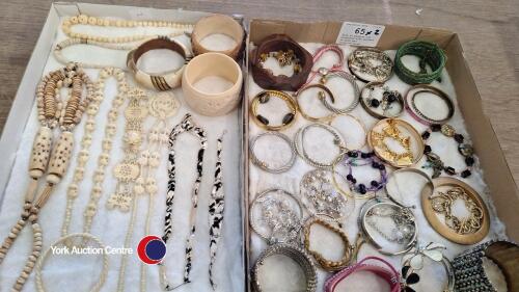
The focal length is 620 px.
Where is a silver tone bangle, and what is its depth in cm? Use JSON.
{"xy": [393, 214], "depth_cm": 73.9}
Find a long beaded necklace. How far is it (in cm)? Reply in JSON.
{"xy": [194, 196], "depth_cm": 71.8}
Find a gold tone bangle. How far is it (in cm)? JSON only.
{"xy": [452, 221], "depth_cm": 73.7}
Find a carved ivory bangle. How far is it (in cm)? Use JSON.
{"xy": [165, 76], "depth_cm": 76.3}
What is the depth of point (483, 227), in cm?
73.0
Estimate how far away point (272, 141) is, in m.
0.768
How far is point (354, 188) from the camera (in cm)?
75.1
